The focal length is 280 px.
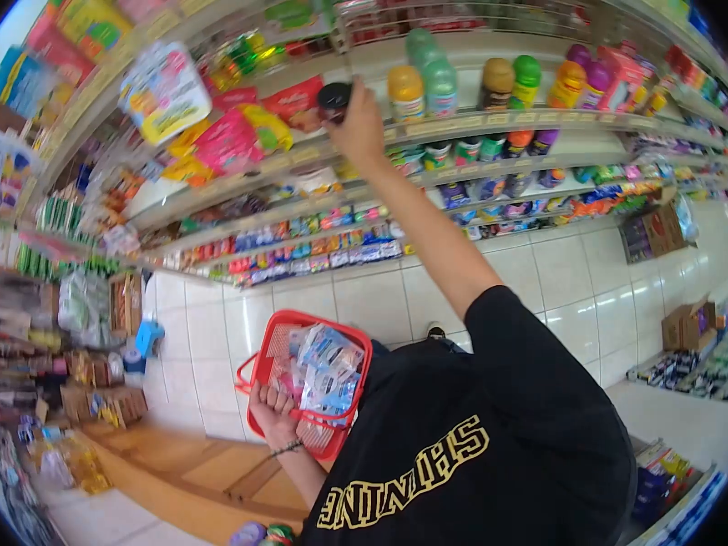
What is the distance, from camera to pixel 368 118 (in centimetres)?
40.7

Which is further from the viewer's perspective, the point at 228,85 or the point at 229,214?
the point at 228,85

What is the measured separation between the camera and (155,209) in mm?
682

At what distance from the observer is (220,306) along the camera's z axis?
191.3 cm

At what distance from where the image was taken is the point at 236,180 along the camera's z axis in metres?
0.557

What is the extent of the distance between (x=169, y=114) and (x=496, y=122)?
56.0 centimetres

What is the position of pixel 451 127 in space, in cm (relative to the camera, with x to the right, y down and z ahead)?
(17.8, -29.3, 48.9)

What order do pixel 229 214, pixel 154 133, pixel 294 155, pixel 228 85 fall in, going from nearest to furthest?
pixel 154 133
pixel 294 155
pixel 229 214
pixel 228 85

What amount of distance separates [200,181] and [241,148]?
17.0 centimetres

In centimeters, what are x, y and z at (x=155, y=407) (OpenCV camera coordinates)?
(-206.0, 135.9, 195.5)

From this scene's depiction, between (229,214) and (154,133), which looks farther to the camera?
(229,214)

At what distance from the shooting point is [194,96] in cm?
18.8

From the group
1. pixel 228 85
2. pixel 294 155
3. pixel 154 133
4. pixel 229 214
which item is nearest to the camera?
pixel 154 133

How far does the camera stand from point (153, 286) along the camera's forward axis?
7.087 ft

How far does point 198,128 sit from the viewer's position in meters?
0.476

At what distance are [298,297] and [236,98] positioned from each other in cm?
139.0

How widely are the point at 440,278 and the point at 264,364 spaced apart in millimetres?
586

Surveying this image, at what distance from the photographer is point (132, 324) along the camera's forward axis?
200.3 cm

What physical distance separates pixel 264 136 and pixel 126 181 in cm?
55.8

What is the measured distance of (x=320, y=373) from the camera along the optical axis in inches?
27.93

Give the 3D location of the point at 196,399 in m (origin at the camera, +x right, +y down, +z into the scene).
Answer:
(-1.384, 1.063, 1.843)

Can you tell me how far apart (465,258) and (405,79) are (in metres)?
0.309
